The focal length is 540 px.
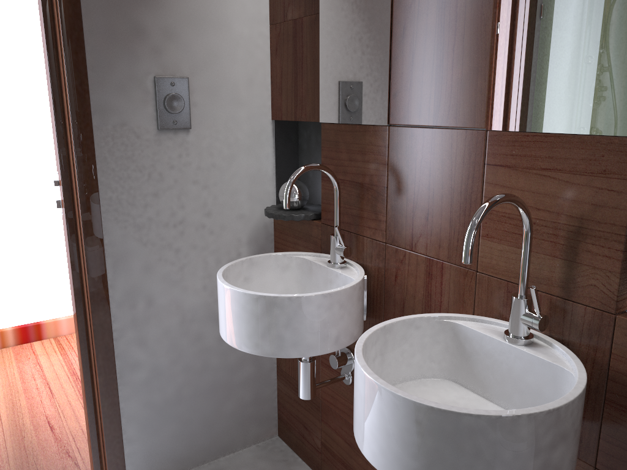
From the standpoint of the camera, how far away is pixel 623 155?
36.8 inches

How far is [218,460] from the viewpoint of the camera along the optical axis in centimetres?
208

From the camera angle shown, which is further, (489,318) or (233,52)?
(233,52)

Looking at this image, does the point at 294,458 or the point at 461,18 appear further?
the point at 294,458

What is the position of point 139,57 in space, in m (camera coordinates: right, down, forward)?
(-0.53, -0.54, 1.64)

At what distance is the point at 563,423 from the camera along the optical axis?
86 cm

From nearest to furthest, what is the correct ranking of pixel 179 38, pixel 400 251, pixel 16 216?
pixel 400 251
pixel 179 38
pixel 16 216

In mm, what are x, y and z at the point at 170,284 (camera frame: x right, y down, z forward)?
(-485, 169, 1842)

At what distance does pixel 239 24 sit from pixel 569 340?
4.54ft

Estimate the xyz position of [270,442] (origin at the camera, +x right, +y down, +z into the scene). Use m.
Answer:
(-0.17, 0.84, 2.19)

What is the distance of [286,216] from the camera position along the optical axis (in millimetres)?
1771

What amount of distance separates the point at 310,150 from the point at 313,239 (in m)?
0.36

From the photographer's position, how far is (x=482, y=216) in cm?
96

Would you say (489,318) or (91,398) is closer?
(489,318)

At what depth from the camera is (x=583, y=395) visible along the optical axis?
35.4 inches

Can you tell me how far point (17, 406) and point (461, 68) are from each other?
7.78ft

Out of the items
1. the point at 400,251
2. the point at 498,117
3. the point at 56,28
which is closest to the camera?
the point at 498,117

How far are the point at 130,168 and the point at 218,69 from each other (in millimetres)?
436

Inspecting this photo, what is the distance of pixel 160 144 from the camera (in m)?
1.73

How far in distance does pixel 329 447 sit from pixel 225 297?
0.79 m

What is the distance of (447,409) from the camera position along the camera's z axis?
838mm

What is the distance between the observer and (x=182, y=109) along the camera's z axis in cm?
172

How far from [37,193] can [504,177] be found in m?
2.67
